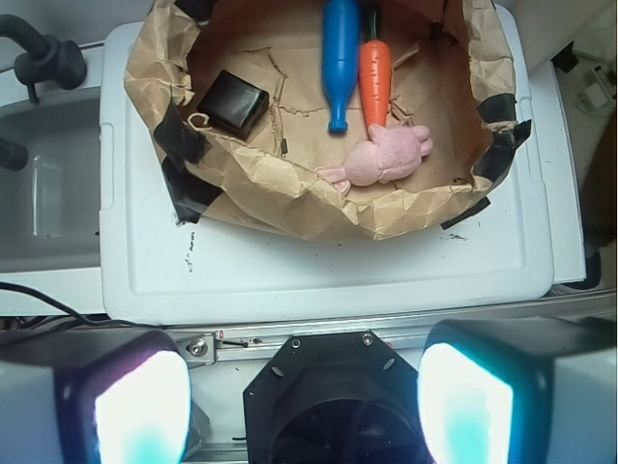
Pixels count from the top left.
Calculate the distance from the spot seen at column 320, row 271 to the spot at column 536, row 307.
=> My estimate is 8.0 in.
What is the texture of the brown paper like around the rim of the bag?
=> The brown paper is crumpled and creased around the rim.
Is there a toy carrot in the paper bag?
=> Yes, there is an orange toy carrot with a green top in the bag.
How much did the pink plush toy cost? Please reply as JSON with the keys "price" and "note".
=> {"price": null, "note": "The photo doesn't show what the pink plush toy cost, so I can't tell."}
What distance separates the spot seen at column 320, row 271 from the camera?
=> I'd say 11.1 in.
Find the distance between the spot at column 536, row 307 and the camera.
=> The spot at column 536, row 307 sits about 10.9 in away.
